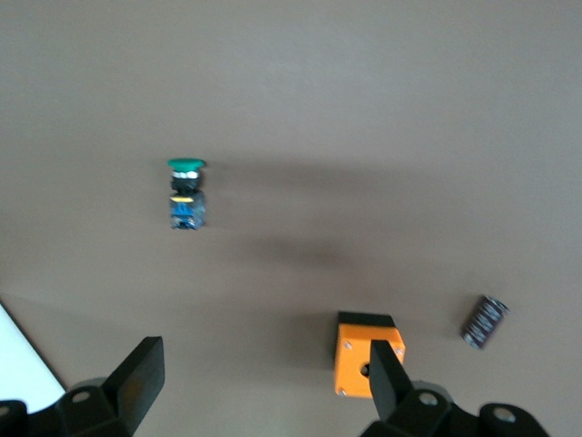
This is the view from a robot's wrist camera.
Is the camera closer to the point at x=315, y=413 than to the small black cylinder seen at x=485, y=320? Nope
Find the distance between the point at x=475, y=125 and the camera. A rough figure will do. The depth is 39 centimetres.
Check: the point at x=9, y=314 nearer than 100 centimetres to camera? Yep
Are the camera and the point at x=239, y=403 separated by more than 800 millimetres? Nope
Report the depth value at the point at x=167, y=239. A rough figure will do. It's about 44 centimetres away.
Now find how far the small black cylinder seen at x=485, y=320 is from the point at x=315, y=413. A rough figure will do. 27 centimetres or so.
